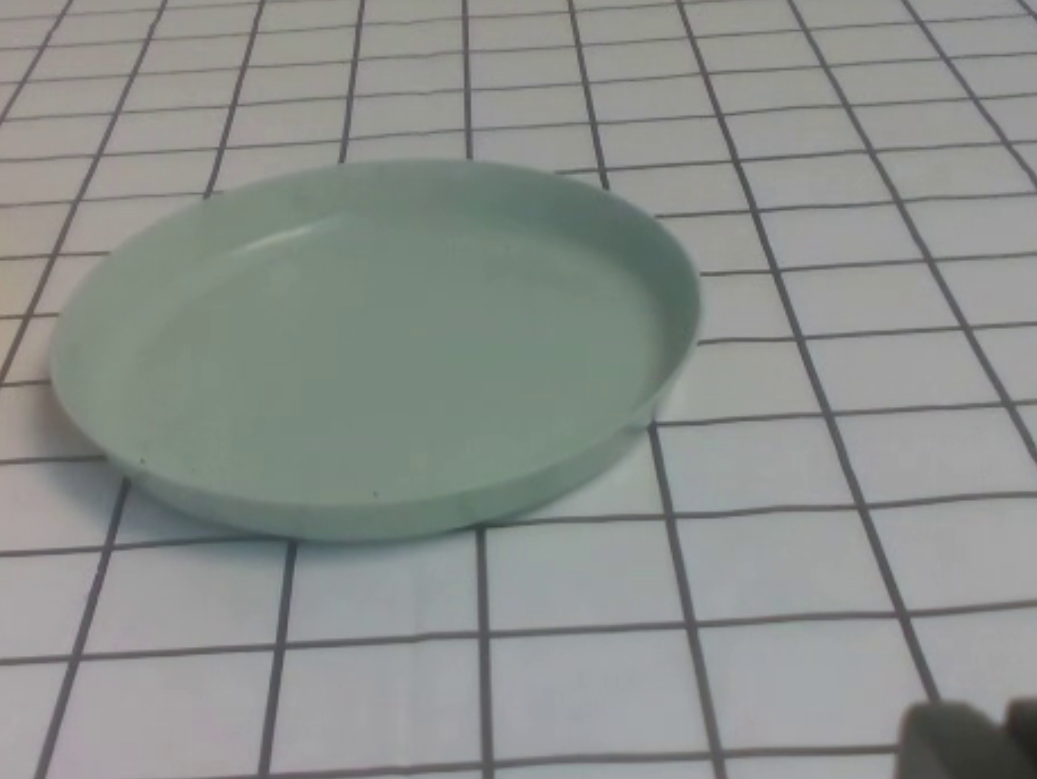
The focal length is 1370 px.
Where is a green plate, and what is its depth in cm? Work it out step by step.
Position in the image: (358, 349)
Edges: (53, 349), (689, 349)
Span in pixels = 689 - 53 = 636 px
True span ~ 18.2 cm
Depth = focal length * true span / span in pixels = 1370 * 18.2 / 636 = 39.2 cm
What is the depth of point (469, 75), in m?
0.587
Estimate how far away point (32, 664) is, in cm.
32.1
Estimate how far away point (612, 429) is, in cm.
35.2
